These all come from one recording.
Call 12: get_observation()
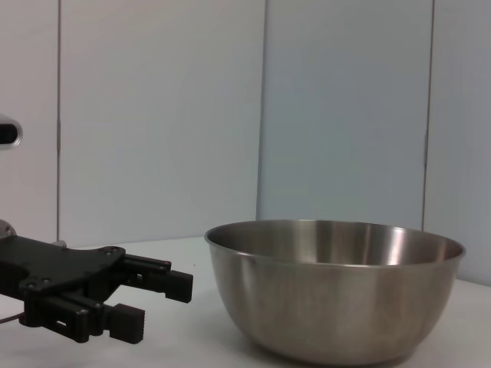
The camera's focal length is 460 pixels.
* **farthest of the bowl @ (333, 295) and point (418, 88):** point (418, 88)
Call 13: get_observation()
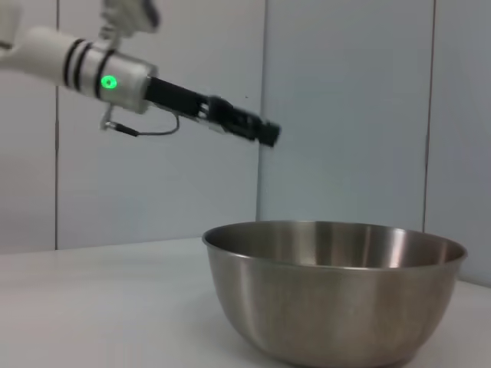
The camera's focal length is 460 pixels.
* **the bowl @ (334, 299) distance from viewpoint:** 33.0 centimetres
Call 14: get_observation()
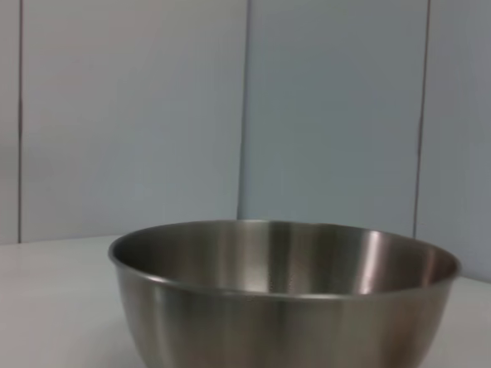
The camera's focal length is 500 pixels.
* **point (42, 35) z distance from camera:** 75.6 centimetres
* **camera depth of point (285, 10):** 89.1 centimetres
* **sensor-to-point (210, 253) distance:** 44.5 centimetres
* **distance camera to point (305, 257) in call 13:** 51.7 centimetres
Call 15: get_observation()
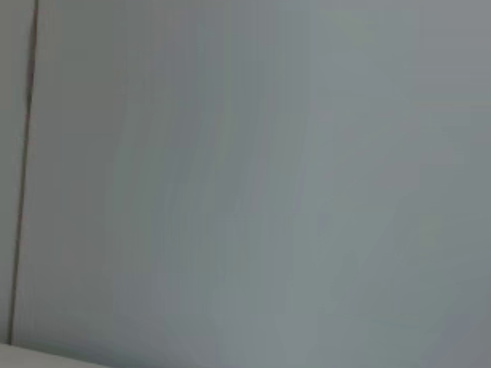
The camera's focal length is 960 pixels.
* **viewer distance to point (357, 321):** 55.4 centimetres
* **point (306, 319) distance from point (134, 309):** 12.1 centimetres
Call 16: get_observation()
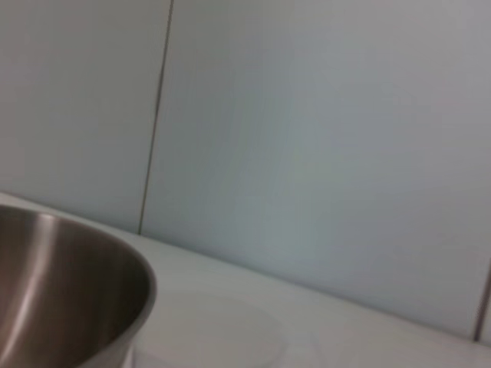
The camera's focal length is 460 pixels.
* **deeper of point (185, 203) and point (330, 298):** point (185, 203)
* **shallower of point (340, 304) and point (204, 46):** point (340, 304)
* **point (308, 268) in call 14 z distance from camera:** 44.1 centimetres
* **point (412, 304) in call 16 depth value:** 48.1 centimetres
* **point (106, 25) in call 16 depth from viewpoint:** 60.9 centimetres
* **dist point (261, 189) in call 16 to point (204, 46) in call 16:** 18.7 centimetres
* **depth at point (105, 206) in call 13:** 81.7 centimetres
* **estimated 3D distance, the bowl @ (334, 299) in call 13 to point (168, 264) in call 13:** 42.4 centimetres
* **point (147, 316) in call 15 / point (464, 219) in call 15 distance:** 21.9 centimetres
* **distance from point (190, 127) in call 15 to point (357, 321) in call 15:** 15.7 centimetres
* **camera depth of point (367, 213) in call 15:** 54.7 centimetres
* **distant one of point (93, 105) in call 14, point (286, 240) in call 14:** point (93, 105) in call 14
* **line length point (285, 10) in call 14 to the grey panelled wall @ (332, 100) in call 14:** 19.6 centimetres
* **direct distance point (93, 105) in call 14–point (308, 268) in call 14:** 51.6 centimetres
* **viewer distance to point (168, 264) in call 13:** 71.1 centimetres
